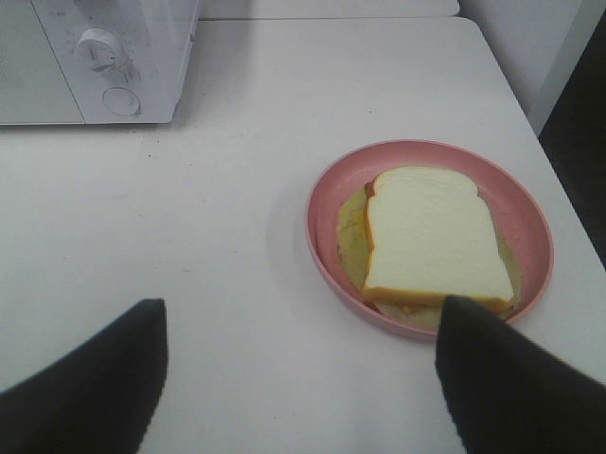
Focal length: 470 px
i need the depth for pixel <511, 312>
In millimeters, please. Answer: 358
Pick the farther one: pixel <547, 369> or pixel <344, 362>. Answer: pixel <344, 362>
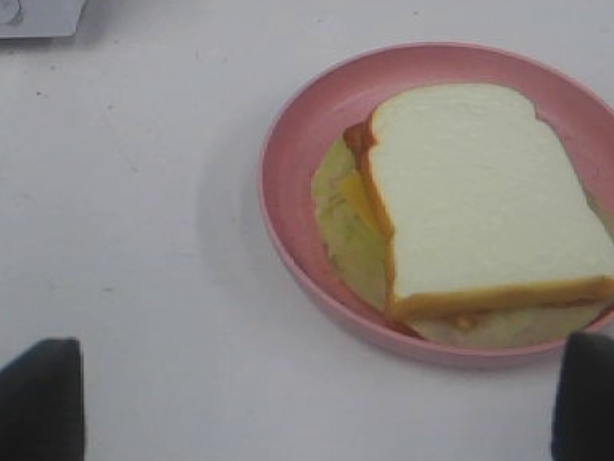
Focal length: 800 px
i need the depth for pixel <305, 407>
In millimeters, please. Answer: 377
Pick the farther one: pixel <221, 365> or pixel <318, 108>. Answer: pixel <318, 108>
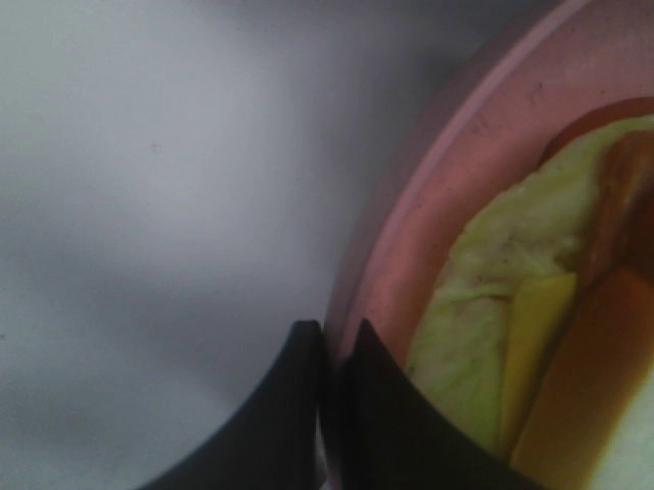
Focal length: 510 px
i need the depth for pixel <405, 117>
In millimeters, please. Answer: 236
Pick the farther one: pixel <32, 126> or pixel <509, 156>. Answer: pixel <32, 126>
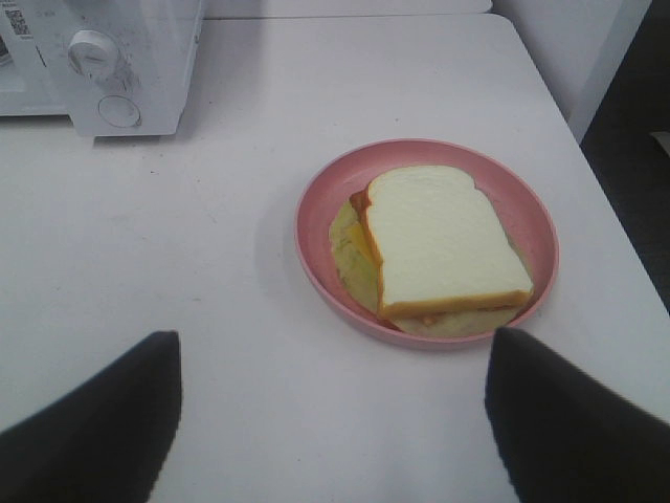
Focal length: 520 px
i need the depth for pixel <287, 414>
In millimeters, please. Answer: 354
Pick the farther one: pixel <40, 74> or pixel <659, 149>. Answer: pixel <659, 149>
